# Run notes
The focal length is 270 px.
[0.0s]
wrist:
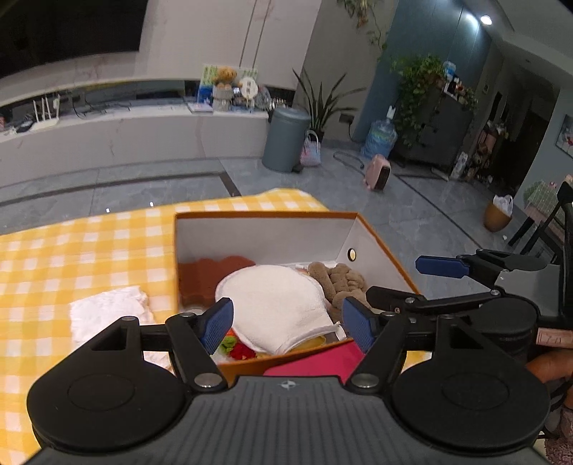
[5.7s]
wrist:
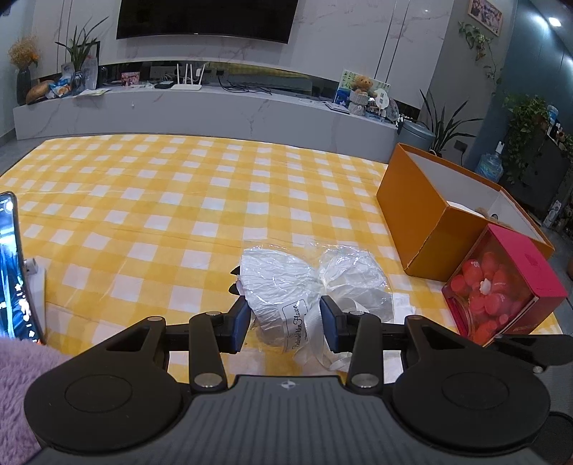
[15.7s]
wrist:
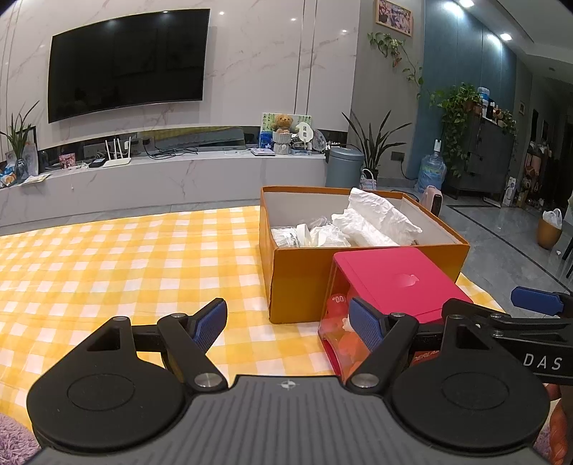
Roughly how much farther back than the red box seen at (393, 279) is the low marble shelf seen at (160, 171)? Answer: 1291 mm.
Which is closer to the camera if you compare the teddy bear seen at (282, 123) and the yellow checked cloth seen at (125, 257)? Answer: The yellow checked cloth.
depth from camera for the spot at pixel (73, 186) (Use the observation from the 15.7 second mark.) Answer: 1335 mm.
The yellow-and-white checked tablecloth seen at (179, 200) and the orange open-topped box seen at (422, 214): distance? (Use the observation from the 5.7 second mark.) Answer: 329 mm.
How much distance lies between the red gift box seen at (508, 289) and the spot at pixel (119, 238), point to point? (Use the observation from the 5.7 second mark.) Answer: 450 mm.
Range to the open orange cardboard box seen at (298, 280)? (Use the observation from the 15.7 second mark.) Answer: 300 mm.
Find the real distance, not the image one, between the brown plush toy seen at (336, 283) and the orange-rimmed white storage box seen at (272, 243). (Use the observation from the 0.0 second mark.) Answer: 117 mm.
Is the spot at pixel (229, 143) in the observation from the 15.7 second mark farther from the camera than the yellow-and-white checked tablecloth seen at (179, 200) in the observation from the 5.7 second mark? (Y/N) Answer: Y.
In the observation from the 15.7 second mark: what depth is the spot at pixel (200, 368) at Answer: 64 mm.
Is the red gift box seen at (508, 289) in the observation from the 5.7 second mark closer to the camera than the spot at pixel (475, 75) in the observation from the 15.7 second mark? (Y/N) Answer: Y.
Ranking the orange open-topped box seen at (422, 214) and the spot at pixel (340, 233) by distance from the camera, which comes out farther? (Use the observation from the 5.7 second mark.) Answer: The spot at pixel (340, 233).
